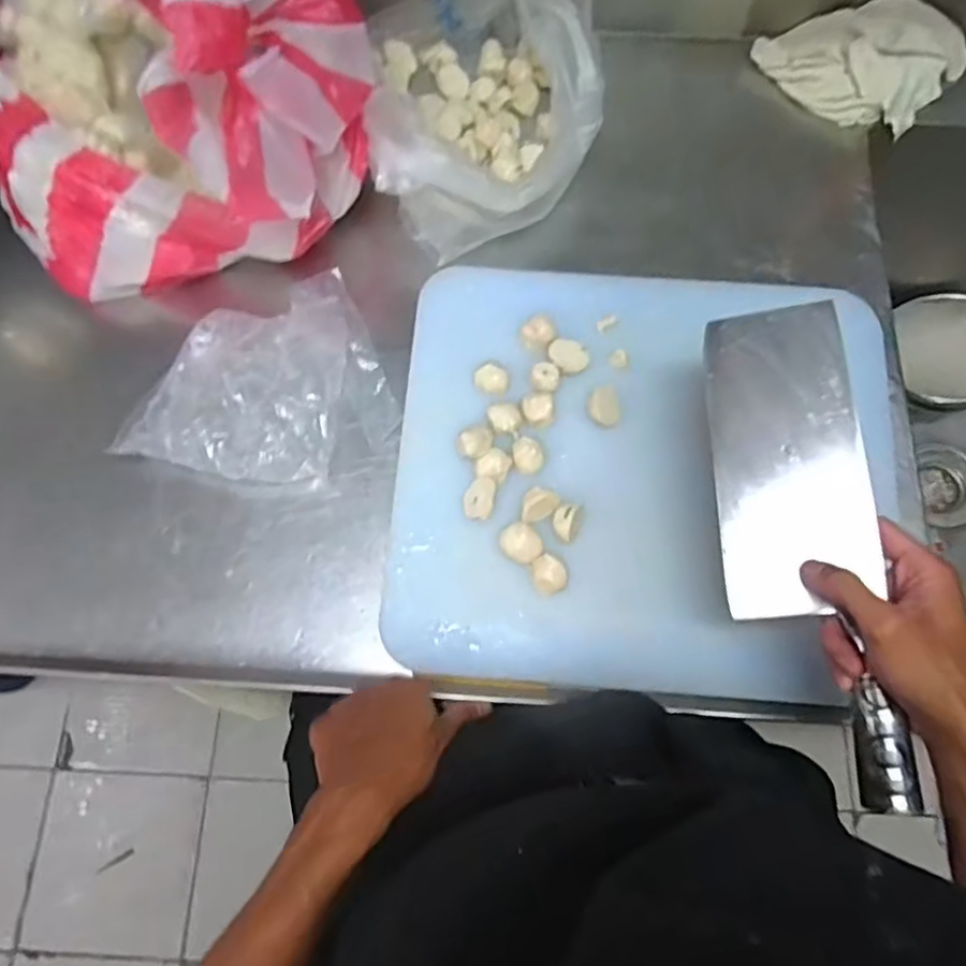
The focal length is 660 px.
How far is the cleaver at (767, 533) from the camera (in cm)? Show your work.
Edges: (792, 305), (874, 812)
True span ≈ 33.5 cm
Span in the image = √((874 - 792)² + (812 - 305)²) = 514 px
Distance = focal length × true span / span in the image = 660 × 33.5 / 514 = 43.0 cm
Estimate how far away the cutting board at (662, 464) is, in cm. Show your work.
Edges: (392, 516), (906, 516)
True span ≈ 40.8 cm
Span in the image = 906 - 392 = 514 px
Distance = focal length × true span / span in the image = 660 × 40.8 / 514 = 52.4 cm
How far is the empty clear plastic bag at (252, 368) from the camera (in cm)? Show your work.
Edges: (109, 452), (371, 342)
True span ≈ 23.9 cm
Span in the image = √((371 - 109)² + (452 - 342)²) = 284 px
Distance = focal length × true span / span in the image = 660 × 23.9 / 284 = 55.5 cm
